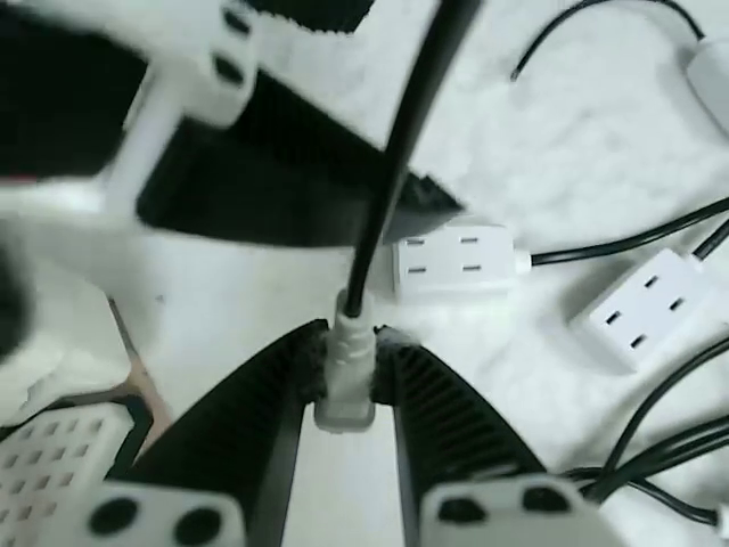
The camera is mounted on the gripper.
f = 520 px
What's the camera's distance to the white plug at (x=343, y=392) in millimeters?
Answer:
124
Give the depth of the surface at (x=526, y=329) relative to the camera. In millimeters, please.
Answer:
215
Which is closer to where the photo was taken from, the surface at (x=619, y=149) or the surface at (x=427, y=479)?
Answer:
surface at (x=427, y=479)
